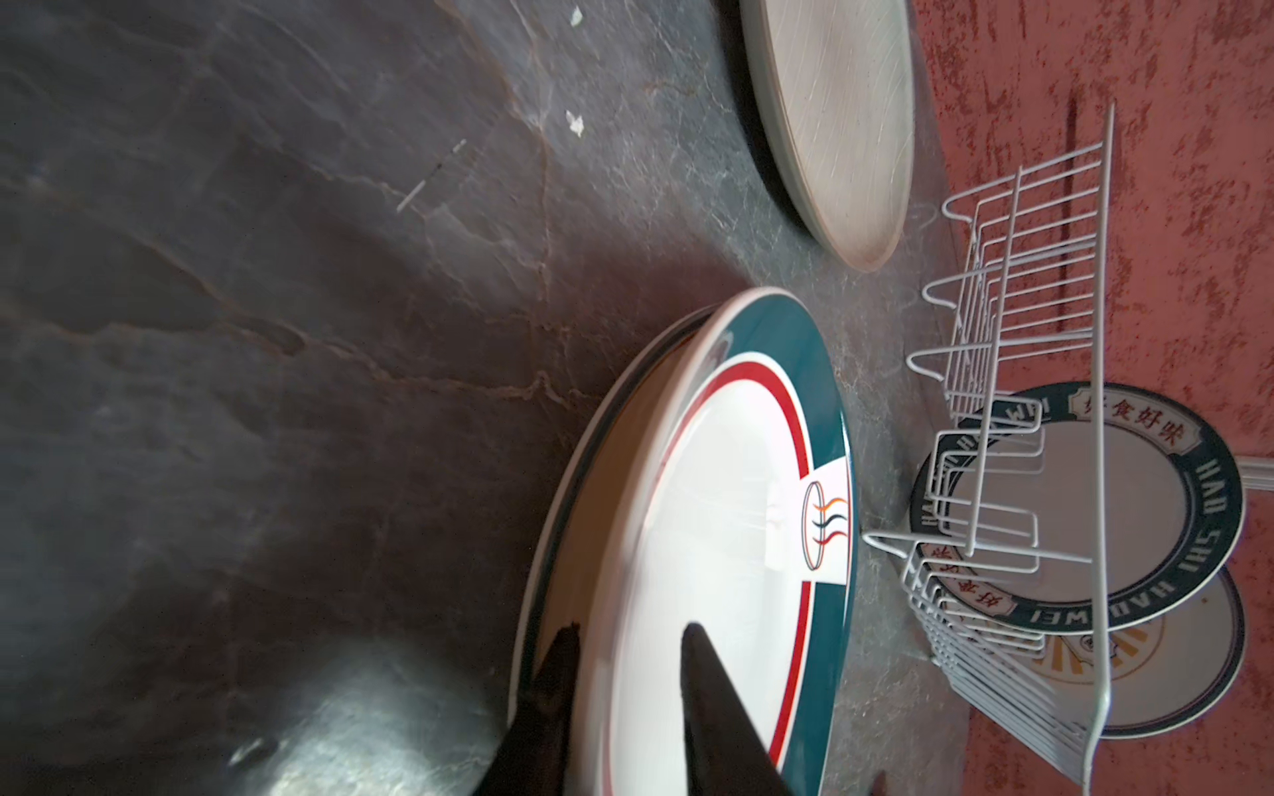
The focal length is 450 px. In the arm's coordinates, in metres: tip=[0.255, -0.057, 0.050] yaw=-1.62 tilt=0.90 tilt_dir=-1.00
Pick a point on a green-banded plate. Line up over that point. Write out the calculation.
Green-banded plate: at (723, 552)
Going straight down, the gripper lands at: (528, 591)
Error right in the image ≈ 0.075 m
Error up in the image ≈ -0.005 m (measured parallel to the ground, though from here the point appears above the landing spot)
Image right, in the arm's axes = (cos(yaw), sin(yaw)) = (cos(-1.62), sin(-1.62)) = (-0.049, -0.999)
Image up, in the arm's axes = (-sin(yaw), cos(yaw)) = (0.999, -0.049)
Move = error right * image right + error up * image up = 0.075 * (-0.049, -0.999) + (-0.005) * (0.999, -0.049) = (-0.009, -0.075) m
Target = tip + move = (0.255, -0.057) + (-0.009, -0.075) = (0.246, -0.132) m
Distance to move = sqrt((-0.009)^2 + (-0.075)^2) = 0.076 m
Lined up to begin with (within 0.02 m)? 0.076 >= 0.02, so no
